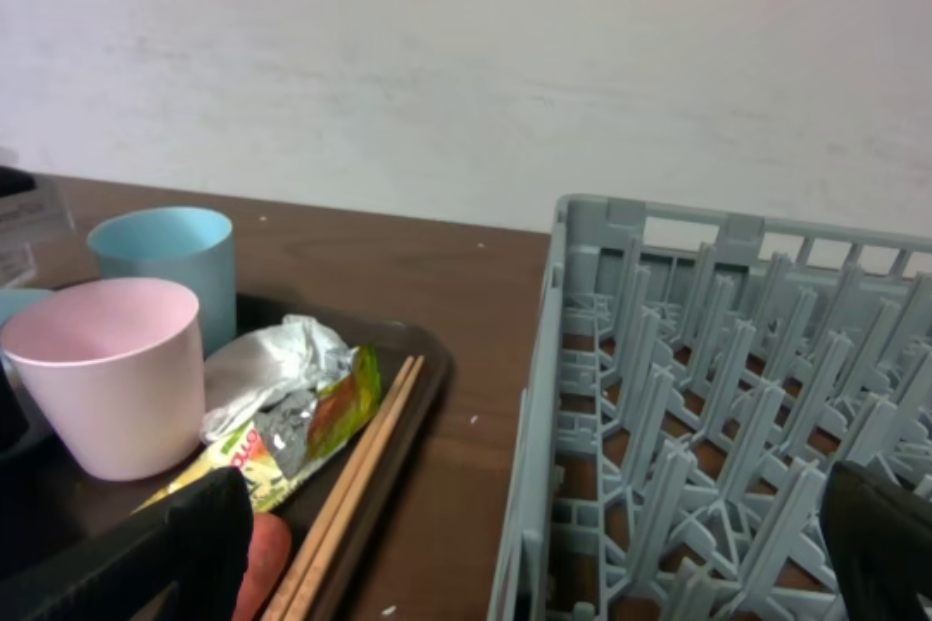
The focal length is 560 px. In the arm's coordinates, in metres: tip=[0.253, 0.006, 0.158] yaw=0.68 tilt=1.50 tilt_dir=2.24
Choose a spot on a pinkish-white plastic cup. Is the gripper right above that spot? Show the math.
Pinkish-white plastic cup: at (142, 378)
Spot straight below the gripper: below the picture
Gap right in the picture: about -0.173 m
Gap up in the picture: about 0.139 m
Picture right, in the arm's axes = (cos(yaw), sin(yaw)) = (cos(0.68), sin(0.68)) = (0.778, 0.629)
Picture up, in the arm's axes = (-sin(yaw), cos(yaw)) = (-0.629, 0.778)
Move = gap right * picture right + gap up * picture up = -0.173 * (0.778, 0.629) + 0.139 * (-0.629, 0.778) = (-0.222, -0.001) m
Target = tip + move = (0.253, 0.006) + (-0.222, -0.001) = (0.031, 0.005) m
Distance to move = sqrt((-0.222)^2 + (-0.001)^2) = 0.222 m
Lined up (within 0.02 m)? 0.222 >= 0.02, so no
